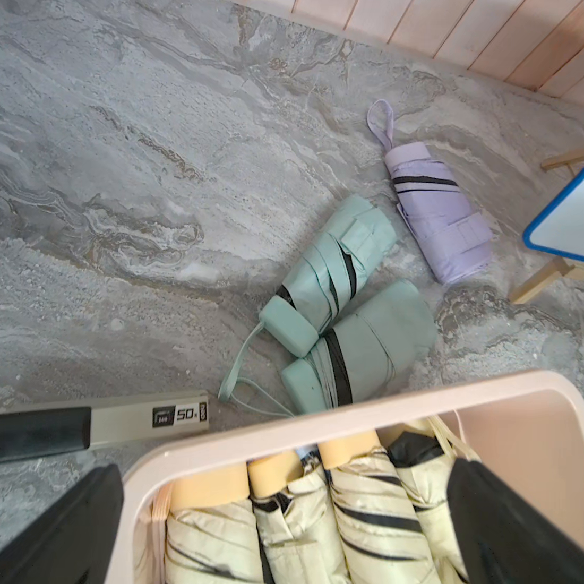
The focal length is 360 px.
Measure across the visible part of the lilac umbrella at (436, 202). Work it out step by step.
Real size ≈ 23.7 cm
Edges: (379, 99), (475, 273)
Size in pixels = √((475 − 379)² + (273 − 99)²) = 199 px
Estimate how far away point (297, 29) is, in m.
0.450
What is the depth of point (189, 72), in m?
0.391
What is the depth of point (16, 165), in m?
0.314
